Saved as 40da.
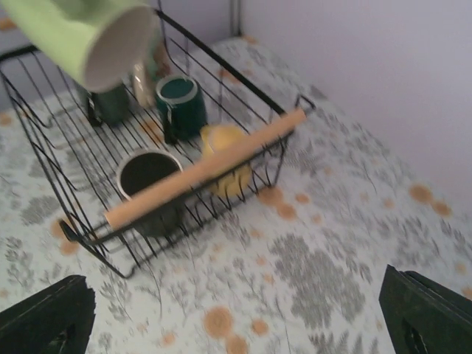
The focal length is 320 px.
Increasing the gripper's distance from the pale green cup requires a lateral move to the right.
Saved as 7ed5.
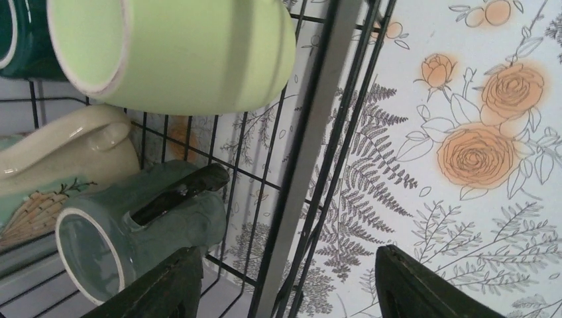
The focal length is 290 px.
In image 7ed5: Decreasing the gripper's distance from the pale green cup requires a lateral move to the left.
